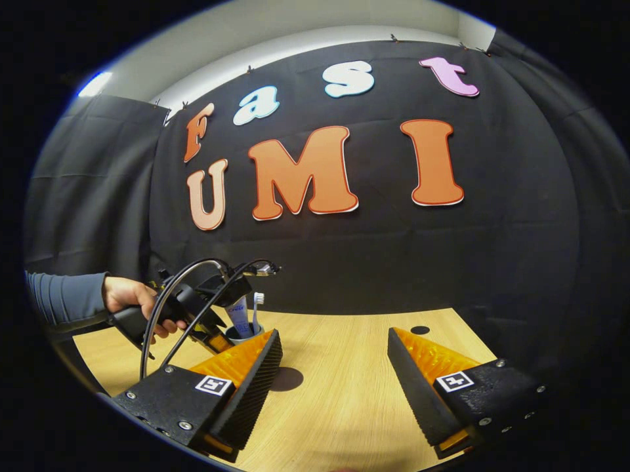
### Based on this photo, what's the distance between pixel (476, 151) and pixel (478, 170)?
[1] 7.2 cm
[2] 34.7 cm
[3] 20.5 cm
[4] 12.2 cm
1

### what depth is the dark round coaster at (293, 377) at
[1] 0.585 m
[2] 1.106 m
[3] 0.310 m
3

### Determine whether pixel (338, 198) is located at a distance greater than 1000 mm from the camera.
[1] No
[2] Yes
1

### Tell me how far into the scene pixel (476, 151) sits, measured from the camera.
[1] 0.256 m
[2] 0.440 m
2

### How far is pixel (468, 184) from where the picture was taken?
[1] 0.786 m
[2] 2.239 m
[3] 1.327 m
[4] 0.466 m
4

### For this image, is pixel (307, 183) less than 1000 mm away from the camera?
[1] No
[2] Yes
2

